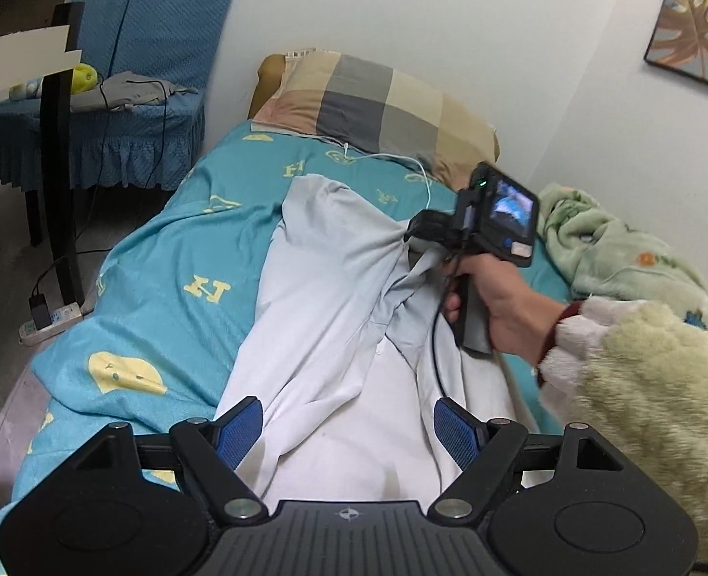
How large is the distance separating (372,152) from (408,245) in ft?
1.77

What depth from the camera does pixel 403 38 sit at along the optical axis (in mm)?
1016

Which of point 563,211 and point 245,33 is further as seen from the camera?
point 245,33

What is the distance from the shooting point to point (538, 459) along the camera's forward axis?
3.15 inches

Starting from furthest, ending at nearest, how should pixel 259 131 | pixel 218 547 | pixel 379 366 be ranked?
pixel 259 131 > pixel 379 366 > pixel 218 547

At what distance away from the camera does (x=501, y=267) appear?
297 mm

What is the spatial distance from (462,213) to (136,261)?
35.3cm

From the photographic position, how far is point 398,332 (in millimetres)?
370

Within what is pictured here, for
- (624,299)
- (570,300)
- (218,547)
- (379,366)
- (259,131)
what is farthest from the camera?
(259,131)

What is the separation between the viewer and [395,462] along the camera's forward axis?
24.9cm

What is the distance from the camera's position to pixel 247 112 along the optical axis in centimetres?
114.2

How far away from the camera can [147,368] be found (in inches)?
9.50

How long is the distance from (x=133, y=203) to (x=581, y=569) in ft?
4.30

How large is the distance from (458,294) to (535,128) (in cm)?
126.7

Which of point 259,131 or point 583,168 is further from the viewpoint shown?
point 583,168

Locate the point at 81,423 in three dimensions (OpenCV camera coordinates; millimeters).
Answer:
(-200, 94, 194)

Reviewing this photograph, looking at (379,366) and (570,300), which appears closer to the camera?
(379,366)

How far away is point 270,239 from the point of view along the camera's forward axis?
43.2cm

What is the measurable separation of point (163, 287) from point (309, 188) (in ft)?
0.83

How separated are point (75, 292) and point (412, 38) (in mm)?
1271

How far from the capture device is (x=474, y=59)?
106.5 centimetres

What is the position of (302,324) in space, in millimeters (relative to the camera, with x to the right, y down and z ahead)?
(-47, 33, 327)

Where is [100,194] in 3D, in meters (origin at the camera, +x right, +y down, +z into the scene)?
(-0.867, -0.344, 0.988)
